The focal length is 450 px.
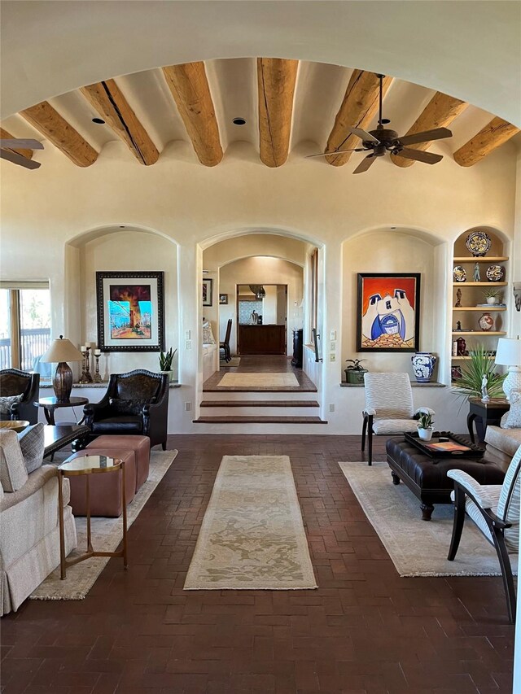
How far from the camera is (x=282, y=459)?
18.9 feet

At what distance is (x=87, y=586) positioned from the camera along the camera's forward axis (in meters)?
2.97

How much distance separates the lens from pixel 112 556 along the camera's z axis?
323 cm

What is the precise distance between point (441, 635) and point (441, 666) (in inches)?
9.7

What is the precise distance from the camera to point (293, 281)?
13672mm

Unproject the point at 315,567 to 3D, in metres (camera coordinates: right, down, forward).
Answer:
(0.39, 1.57, 3.23)

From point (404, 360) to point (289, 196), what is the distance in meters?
3.21

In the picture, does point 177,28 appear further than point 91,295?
No

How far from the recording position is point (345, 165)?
22.4 ft

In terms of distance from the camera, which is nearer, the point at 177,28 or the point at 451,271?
the point at 177,28

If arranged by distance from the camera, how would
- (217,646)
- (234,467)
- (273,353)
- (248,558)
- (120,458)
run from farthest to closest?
(273,353), (234,467), (120,458), (248,558), (217,646)

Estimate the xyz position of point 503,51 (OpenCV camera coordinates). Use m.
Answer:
(1.00, -1.22, 1.87)

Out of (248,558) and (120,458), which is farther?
(120,458)

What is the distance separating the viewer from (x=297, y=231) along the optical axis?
6906 mm

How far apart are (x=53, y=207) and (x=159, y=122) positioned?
216 centimetres

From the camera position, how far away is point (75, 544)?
3.41 meters

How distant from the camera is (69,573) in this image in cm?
311

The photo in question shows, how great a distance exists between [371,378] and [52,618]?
4.50 metres

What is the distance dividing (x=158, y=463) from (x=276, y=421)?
2.10 meters

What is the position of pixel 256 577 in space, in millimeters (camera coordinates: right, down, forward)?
(-25, 1569, 3092)

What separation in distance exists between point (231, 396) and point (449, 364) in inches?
140

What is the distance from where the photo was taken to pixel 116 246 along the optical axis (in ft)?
24.5

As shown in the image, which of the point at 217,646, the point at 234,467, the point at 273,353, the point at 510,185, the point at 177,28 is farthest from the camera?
the point at 273,353
